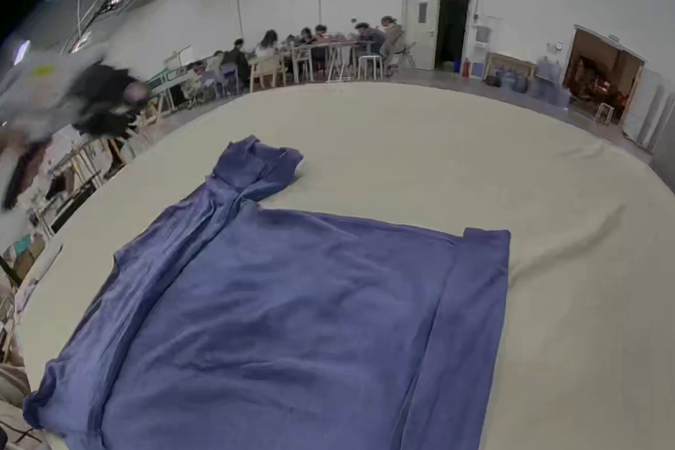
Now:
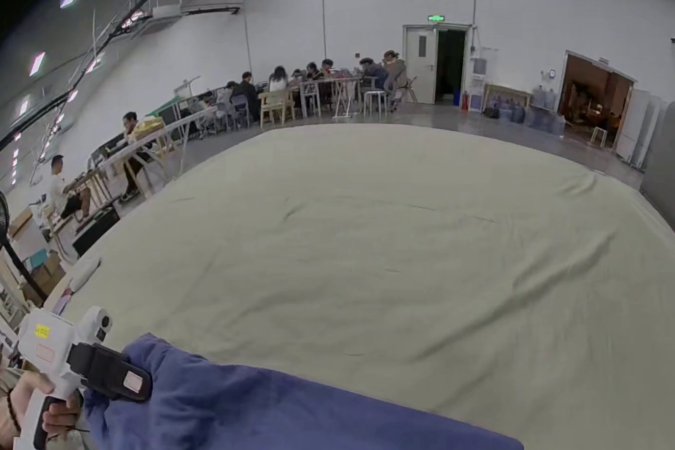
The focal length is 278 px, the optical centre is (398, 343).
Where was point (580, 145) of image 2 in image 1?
[585, 118]
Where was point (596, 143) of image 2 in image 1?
[601, 119]
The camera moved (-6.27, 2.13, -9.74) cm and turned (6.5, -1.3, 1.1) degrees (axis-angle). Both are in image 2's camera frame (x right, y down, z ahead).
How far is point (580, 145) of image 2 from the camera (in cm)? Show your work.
In image 1: (585, 118)
Lens distortion: too large to triangulate
Depth ~ 420.9 cm
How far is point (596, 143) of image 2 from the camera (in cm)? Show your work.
In image 1: (601, 119)
Lens distortion: too large to triangulate
Depth ~ 451.0 cm
